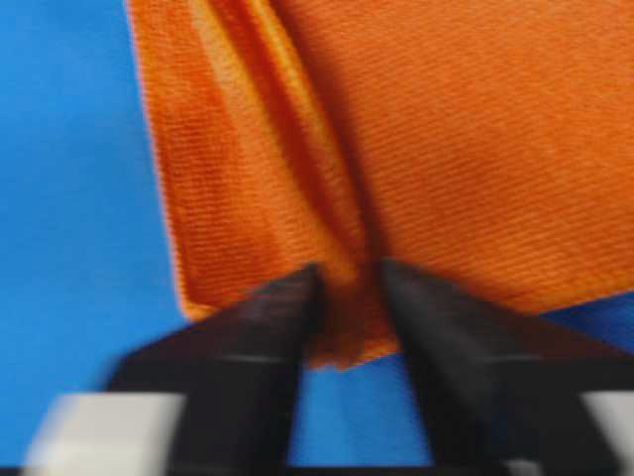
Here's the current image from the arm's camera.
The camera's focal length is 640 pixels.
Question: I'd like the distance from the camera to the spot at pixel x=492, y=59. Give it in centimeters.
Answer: The photo places the spot at pixel x=492, y=59 at a depth of 16.4 centimetres.

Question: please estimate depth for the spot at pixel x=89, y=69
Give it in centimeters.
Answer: As far as I can tell, the spot at pixel x=89, y=69 is 19.9 centimetres from the camera.

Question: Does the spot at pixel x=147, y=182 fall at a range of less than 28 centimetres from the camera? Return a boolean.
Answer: true

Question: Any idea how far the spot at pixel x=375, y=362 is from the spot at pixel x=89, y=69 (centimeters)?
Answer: A string stretched from the spot at pixel x=375, y=362 to the spot at pixel x=89, y=69 would measure 12.4 centimetres.

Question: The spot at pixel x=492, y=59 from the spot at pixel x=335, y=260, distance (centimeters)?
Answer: A string stretched from the spot at pixel x=492, y=59 to the spot at pixel x=335, y=260 would measure 6.5 centimetres.

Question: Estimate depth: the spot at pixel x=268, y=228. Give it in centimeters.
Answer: Seen from the camera, the spot at pixel x=268, y=228 lies at a depth of 18.1 centimetres.

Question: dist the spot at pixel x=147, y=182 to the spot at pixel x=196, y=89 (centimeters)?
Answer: In the real scene, the spot at pixel x=147, y=182 and the spot at pixel x=196, y=89 are separated by 3.3 centimetres, point to point.

